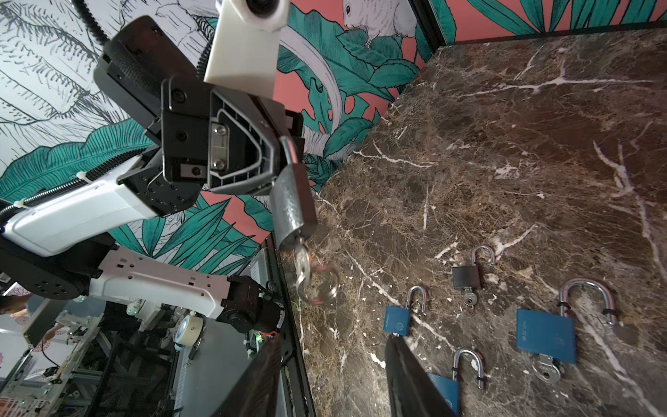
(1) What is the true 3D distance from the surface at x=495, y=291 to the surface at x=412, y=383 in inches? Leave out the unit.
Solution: 11.7
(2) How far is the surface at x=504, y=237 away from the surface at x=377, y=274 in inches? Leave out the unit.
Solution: 7.9
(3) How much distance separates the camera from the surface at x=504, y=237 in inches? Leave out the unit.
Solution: 12.4
